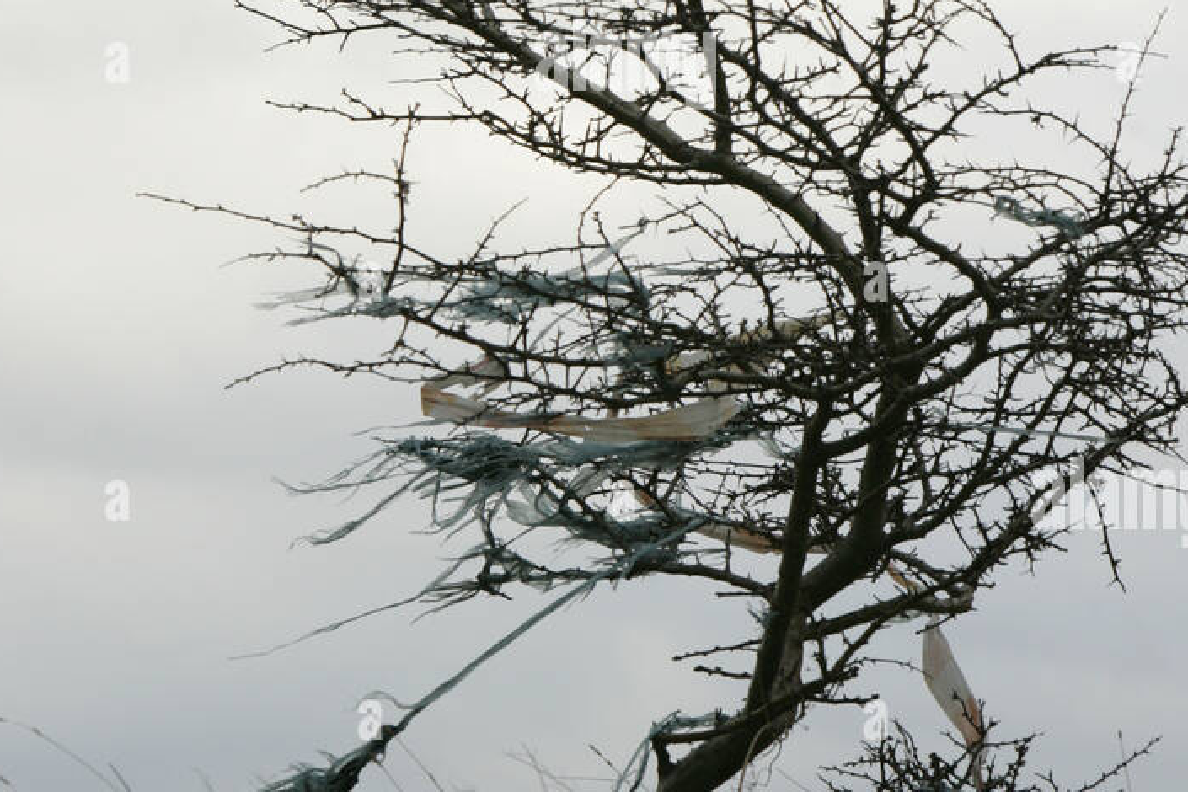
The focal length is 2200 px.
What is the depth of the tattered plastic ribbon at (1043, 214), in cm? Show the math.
Edge pixels: (993, 205), (1083, 228)
Real size ≈ 31.2 cm
Size in the image = √((1083 − 993)² + (228 − 205)²) = 93 px
Distance from the camera = focal length × real size / size in the image = 2200 × 31.2 / 93 = 738.1 cm
